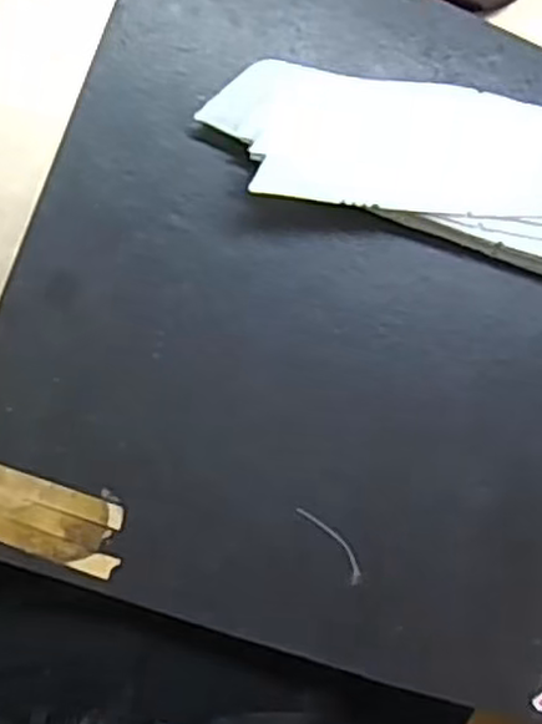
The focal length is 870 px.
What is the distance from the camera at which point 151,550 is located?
0.388m

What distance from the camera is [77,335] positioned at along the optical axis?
382 millimetres

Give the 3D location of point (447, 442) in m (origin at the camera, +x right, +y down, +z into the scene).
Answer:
(0.084, 0.038, 0.406)

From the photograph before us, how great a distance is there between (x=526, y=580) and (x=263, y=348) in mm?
171

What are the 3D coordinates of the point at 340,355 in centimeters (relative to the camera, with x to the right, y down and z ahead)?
(3.2, -0.3, 39.4)

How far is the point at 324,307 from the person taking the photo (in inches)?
15.38

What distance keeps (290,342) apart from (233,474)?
65mm

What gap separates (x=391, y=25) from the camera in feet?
1.290

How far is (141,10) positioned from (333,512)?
9.40 inches

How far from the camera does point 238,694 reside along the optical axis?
1.421 feet

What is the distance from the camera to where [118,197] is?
1.251 feet

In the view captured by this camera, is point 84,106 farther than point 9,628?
No

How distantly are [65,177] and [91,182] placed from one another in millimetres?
12

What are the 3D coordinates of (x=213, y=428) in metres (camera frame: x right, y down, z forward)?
(-0.025, 0.030, 0.392)

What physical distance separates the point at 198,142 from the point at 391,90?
88 millimetres

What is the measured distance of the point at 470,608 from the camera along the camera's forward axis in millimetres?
410

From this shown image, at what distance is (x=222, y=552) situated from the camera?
0.393 metres

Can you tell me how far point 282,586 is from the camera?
396 mm

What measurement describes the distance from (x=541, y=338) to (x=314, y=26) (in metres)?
0.178

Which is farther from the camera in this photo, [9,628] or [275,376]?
[9,628]

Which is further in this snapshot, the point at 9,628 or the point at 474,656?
the point at 9,628
